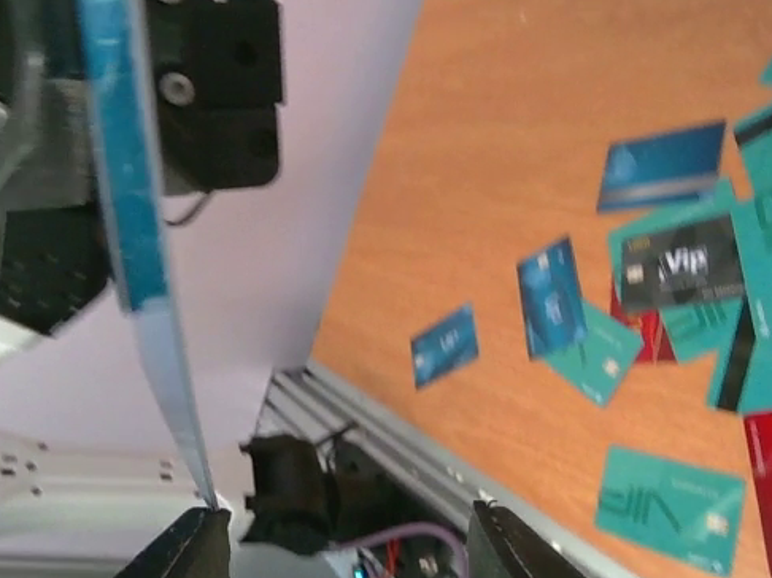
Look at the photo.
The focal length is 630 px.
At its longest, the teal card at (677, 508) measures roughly 8 cm.
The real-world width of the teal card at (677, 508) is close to 5 cm.
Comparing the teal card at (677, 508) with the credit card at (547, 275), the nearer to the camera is the teal card.
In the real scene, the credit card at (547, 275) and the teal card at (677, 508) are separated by 19 cm, point to point.
